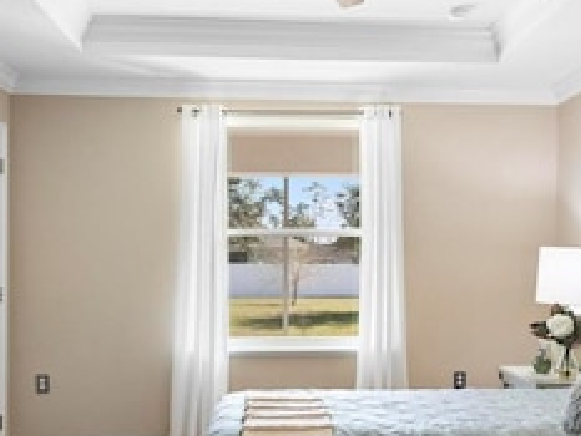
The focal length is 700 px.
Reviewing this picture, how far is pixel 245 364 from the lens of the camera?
476cm

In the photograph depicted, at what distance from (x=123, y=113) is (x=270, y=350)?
6.05 ft

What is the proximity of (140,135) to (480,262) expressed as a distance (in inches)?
96.0

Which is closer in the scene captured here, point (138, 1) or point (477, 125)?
point (138, 1)

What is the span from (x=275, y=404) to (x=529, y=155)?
112 inches

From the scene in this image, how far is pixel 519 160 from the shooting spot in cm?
484

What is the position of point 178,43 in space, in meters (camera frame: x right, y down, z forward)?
(-0.62, -0.97, 4.18)

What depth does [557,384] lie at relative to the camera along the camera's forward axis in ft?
11.9

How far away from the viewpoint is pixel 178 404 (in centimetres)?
452

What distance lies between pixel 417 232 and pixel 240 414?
2356mm

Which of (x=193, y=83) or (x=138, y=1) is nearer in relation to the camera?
(x=138, y=1)

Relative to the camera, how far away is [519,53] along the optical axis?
4063mm

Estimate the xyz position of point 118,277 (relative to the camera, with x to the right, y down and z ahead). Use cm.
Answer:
(-112, 42, 472)

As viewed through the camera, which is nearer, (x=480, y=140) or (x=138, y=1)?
(x=138, y=1)

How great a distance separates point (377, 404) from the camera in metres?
2.98

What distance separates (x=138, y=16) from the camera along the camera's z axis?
4.15 metres

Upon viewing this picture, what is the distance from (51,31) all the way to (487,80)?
264 cm

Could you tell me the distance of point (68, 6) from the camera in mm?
3843

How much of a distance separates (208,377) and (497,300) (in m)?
2.04

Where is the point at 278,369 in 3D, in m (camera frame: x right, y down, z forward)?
(-0.07, 1.06, 4.75)

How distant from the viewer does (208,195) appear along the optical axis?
4.67m
